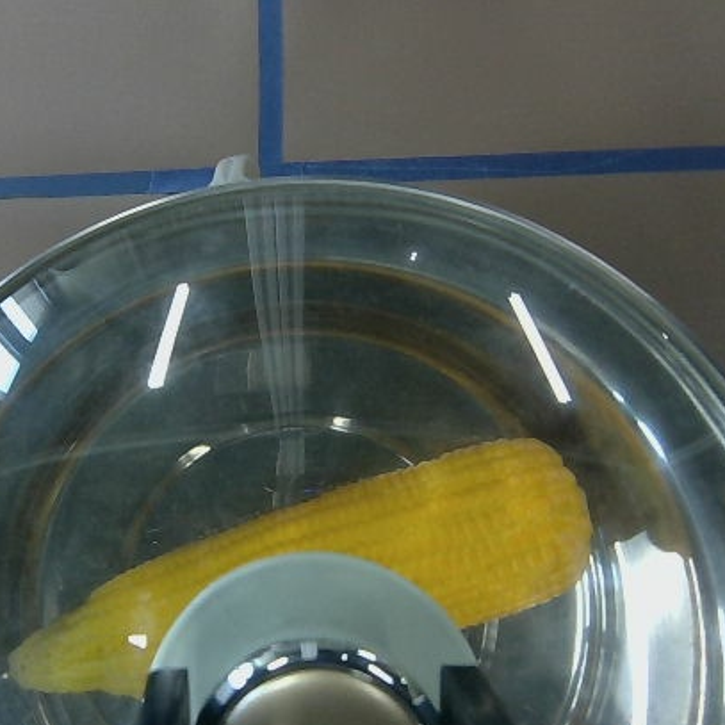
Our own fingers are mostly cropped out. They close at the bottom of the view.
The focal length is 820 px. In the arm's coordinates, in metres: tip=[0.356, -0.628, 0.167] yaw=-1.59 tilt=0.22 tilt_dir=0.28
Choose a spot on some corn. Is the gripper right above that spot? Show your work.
Corn: pixel (483, 524)
Going straight down, the gripper lands at: (314, 713)
Gap right in the image ≈ 0.049 m
Gap up in the image ≈ 0.034 m
Image right, in the arm's axes = (cos(yaw), sin(yaw)) = (cos(-1.59), sin(-1.59)) = (-0.019, -1.000)
Image up, in the arm's axes = (-sin(yaw), cos(yaw)) = (1.000, -0.019)
Move = gap right * image right + gap up * image up = 0.049 * (-0.019, -1.000) + 0.034 * (1.000, -0.019) = (0.033, -0.050) m
New position = tip + move = (0.356, -0.628) + (0.033, -0.050) = (0.389, -0.678) m
Length of the move = sqrt(0.033^2 + (-0.050)^2) = 0.060 m
Lined up (within 0.02 m)? 0.060 >= 0.02, so no
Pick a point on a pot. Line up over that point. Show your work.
Pot: pixel (234, 351)
Going straight down, the gripper lands at: (314, 713)
Gap right in the image ≈ -0.022 m
Gap up in the image ≈ 0.087 m
Image right, in the arm's axes = (cos(yaw), sin(yaw)) = (cos(-1.59), sin(-1.59)) = (-0.019, -1.000)
Image up, in the arm's axes = (-sin(yaw), cos(yaw)) = (1.000, -0.019)
Move = gap right * image right + gap up * image up = -0.022 * (-0.019, -1.000) + 0.087 * (1.000, -0.019) = (0.087, 0.020) m
New position = tip + move = (0.356, -0.628) + (0.087, 0.020) = (0.443, -0.608) m
Length of the move = sqrt(0.087^2 + 0.020^2) = 0.089 m
Lined up to begin with (within 0.02 m)? 0.089 >= 0.02, so no
